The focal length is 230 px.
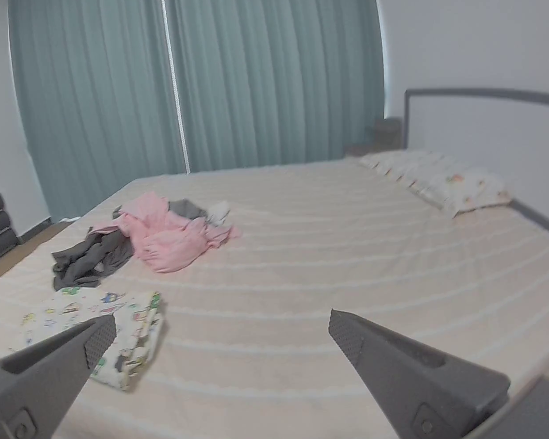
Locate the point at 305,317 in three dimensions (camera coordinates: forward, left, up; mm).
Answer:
(426, -63, -184)

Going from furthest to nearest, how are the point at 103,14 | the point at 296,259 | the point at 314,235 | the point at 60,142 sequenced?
1. the point at 60,142
2. the point at 103,14
3. the point at 314,235
4. the point at 296,259

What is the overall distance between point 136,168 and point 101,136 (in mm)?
436

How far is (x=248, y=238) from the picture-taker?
695mm

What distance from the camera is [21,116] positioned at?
1.199m

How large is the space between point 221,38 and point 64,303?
180.0 centimetres

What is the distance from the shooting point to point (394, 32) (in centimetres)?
132.8

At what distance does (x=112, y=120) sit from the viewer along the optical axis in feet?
4.754

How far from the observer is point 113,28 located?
1125mm

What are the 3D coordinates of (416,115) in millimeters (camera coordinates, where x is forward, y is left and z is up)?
(1378, -984, 658)

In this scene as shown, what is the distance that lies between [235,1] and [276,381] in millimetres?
2032

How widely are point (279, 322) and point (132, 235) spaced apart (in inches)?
18.67

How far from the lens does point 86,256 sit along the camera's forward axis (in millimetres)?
455

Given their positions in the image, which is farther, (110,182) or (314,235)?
(110,182)

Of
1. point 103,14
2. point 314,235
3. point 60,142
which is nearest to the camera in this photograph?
point 314,235

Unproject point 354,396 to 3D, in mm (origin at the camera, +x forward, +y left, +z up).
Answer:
(287, -128, -252)

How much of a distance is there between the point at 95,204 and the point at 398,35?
294.8 centimetres

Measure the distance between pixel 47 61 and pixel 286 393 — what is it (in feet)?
8.818

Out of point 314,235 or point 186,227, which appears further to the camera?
point 314,235

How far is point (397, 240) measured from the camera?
0.647 meters

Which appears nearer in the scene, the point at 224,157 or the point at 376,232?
the point at 376,232

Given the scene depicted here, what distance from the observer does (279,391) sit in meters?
0.293

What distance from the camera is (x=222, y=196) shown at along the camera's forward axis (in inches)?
40.43
